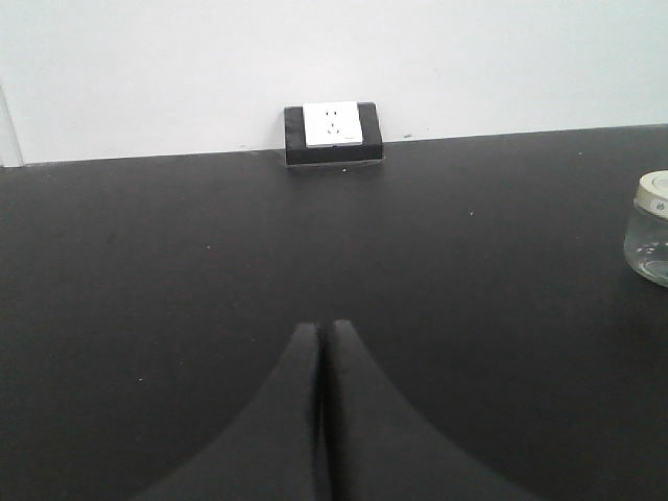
The gripper must shift which way to line up with the glassware, left or right?
(A) left
(B) right
=> (B) right
How far forward until the jaws are level with the glassware?
(A) 10 cm
(B) 28 cm
(C) 17 cm
=> (B) 28 cm
